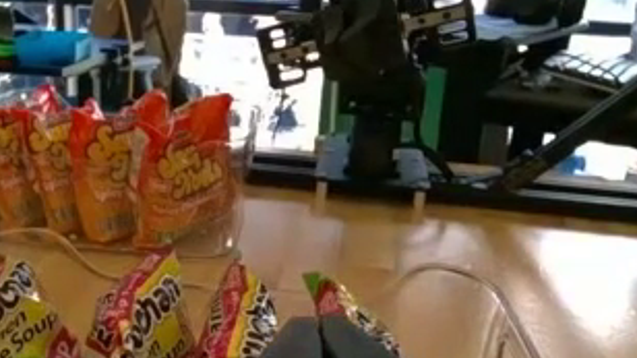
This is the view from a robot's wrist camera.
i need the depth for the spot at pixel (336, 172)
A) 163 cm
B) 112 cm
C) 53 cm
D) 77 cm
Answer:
D)
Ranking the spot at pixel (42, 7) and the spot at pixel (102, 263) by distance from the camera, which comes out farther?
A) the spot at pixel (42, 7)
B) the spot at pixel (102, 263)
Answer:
A)
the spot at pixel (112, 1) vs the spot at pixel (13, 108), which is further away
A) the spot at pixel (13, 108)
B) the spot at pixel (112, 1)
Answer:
B)
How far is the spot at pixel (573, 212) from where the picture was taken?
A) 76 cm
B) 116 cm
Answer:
A)
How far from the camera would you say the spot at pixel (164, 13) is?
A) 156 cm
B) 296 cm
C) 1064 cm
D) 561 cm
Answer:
B)
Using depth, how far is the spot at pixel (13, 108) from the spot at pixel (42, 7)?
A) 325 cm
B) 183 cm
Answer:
A)
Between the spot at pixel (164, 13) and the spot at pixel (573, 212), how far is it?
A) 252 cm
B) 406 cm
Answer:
A)
